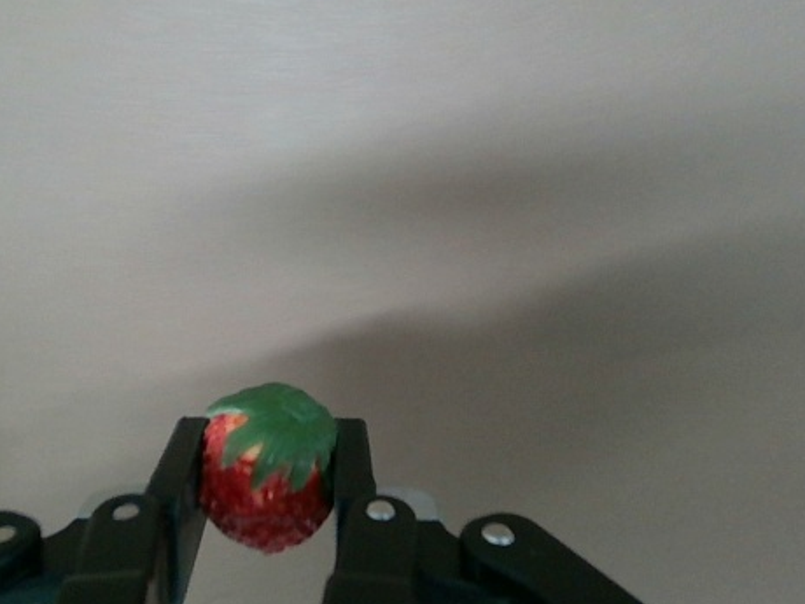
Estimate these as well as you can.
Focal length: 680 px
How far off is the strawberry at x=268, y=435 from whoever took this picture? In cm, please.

14.0cm.

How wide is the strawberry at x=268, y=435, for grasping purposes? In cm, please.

Around 2.6cm across.

